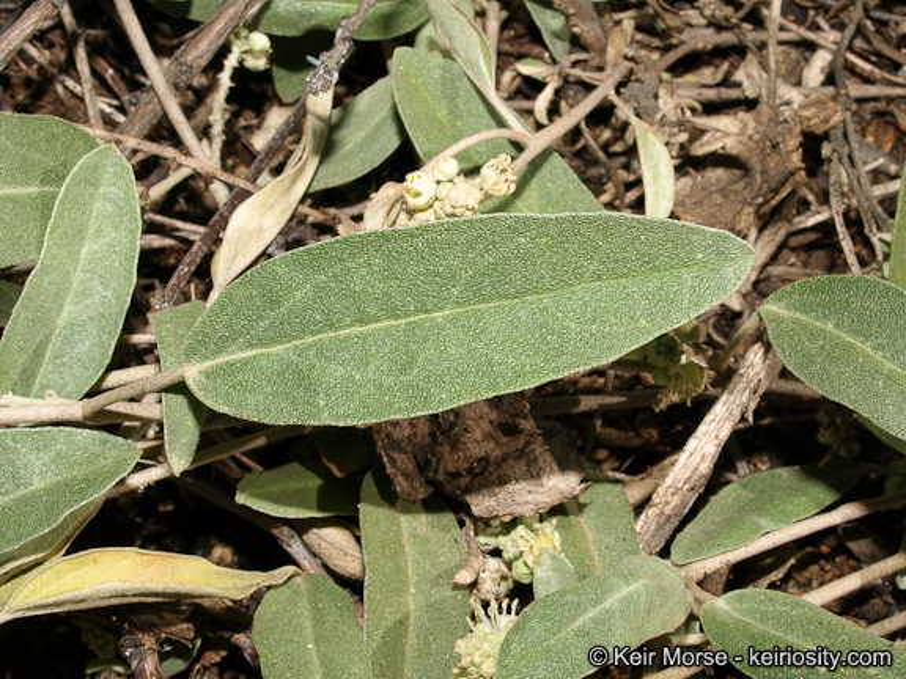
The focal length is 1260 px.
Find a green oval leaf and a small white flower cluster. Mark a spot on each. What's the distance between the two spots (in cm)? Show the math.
Green oval leaf: at (450, 313), depth ~ 9.5 cm
Small white flower cluster: at (453, 190), depth ~ 10.6 cm
Offset in the image plane ~ 1.1 cm
Depth offset = 10.6 - 9.5 = 1.1 cm
Straight-line distance = sqrt(offset in the image plane**2 + depth offset**2) = sqrt(1.1**2 + 1.1**2) = 1.6 cm
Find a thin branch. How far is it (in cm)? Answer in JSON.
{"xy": [702, 453], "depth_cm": 11.1}
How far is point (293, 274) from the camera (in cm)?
9.5
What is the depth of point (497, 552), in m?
0.116
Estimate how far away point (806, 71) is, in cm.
13.7
